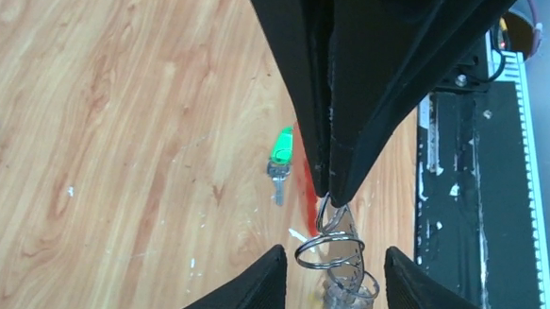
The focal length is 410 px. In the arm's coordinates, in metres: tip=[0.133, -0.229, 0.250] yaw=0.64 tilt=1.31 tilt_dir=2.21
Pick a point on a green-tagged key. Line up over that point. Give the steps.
Green-tagged key: pixel (278, 167)
Spot straight below the gripper: (332, 250)
Gap right in the picture ≈ -0.061 m
Gap up in the picture ≈ 0.165 m
Picture right, in the arm's axes = (cos(yaw), sin(yaw)) = (cos(0.64), sin(0.64)) = (0.802, 0.597)
Picture up, in the arm's axes = (-sin(yaw), cos(yaw)) = (-0.597, 0.802)
Move = gap right × picture right + gap up × picture up = -0.061 × (0.802, 0.597) + 0.165 × (-0.597, 0.802) = (-0.147, 0.096) m
Goal = tip + move = (0.133, -0.229) + (-0.147, 0.096) = (-0.014, -0.133) m
Length of the move = √((-0.147)² + 0.096²) = 0.176 m
Lined up before the move (within 0.02 m)? 0.176 ≥ 0.02, so no
